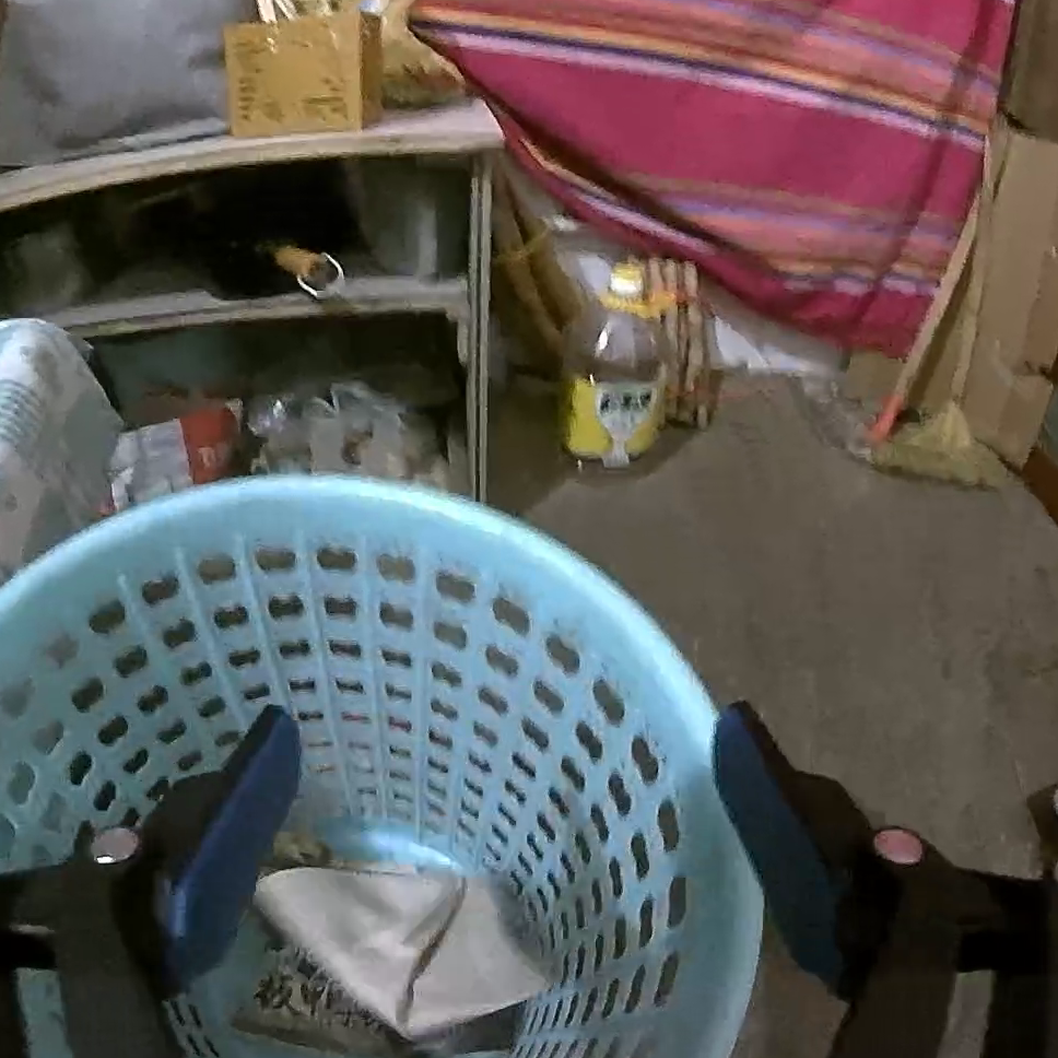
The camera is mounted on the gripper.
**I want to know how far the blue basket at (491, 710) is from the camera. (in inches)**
Along the camera's viewing axis, the blue basket at (491, 710) is 10.5 in out.

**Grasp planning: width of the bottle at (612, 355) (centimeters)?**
The bottle at (612, 355) is roughly 15.5 cm across.

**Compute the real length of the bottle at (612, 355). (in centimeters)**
The length of the bottle at (612, 355) is about 31.0 cm.

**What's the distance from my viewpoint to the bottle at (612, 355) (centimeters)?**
In this image, the depth of the bottle at (612, 355) is roughly 96.4 cm.

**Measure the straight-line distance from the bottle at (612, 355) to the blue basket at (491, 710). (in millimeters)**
Between the bottle at (612, 355) and the blue basket at (491, 710), the distance is 789 mm.

